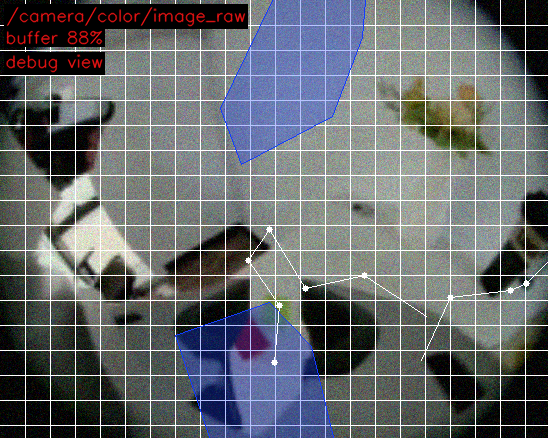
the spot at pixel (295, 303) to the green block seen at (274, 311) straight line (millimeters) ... 45
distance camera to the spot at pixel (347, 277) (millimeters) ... 175
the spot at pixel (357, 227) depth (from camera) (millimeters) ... 261
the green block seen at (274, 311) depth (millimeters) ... 125
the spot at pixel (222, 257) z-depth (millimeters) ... 1182
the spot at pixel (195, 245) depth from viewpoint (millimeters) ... 1181
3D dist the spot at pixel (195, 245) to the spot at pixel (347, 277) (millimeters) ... 1375
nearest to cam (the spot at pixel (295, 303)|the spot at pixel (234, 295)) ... spot at pixel (234, 295)
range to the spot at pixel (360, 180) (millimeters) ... 355
